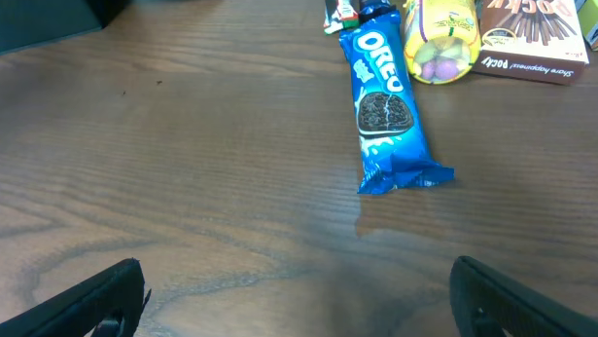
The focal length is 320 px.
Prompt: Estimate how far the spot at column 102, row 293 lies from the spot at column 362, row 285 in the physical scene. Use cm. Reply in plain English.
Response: In the real scene, the spot at column 362, row 285 and the spot at column 102, row 293 are separated by 14.8 centimeters, point to point.

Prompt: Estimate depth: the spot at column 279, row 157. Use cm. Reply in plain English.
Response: Judging by eye, the spot at column 279, row 157 is 24.9 centimeters from the camera.

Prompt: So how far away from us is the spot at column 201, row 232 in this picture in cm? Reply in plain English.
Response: The spot at column 201, row 232 is at a depth of 22.1 centimeters.

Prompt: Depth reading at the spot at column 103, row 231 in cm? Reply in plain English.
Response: Relative to the camera, the spot at column 103, row 231 sits at a depth of 23.0 centimeters.

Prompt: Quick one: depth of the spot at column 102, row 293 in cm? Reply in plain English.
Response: The estimated depth of the spot at column 102, row 293 from the camera is 7.6 centimeters.

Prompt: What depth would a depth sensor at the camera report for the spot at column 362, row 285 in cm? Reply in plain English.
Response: Relative to the camera, the spot at column 362, row 285 sits at a depth of 19.0 centimeters.

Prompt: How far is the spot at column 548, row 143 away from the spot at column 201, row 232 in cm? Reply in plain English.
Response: The Euclidean distance from the spot at column 548, row 143 to the spot at column 201, row 232 measures 25.8 centimeters.

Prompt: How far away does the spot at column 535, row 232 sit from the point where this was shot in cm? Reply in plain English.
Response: The camera sees the spot at column 535, row 232 at a depth of 19.7 centimeters.

